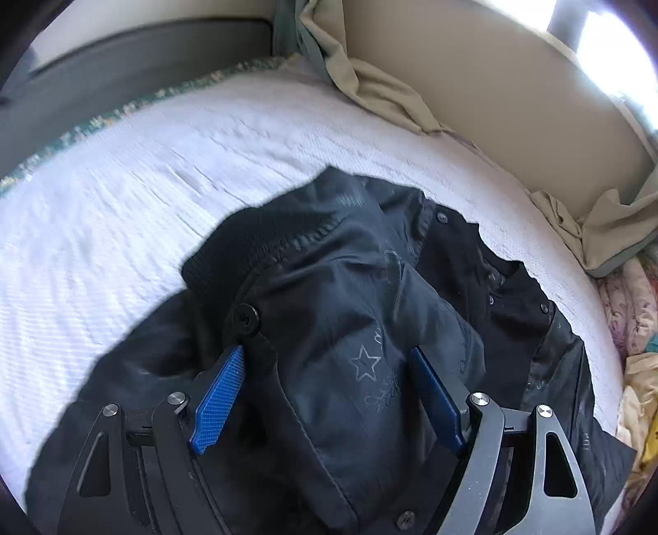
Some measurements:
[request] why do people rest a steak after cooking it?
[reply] so it stays juicy
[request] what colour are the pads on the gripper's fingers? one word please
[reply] blue
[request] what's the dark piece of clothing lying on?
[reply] it's lying on a white textured bed cover.
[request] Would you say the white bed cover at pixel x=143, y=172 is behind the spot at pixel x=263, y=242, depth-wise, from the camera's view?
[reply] Yes
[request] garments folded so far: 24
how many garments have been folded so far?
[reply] 24 garments have been folded so far.
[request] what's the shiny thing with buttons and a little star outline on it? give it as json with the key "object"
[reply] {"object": "jacket"}
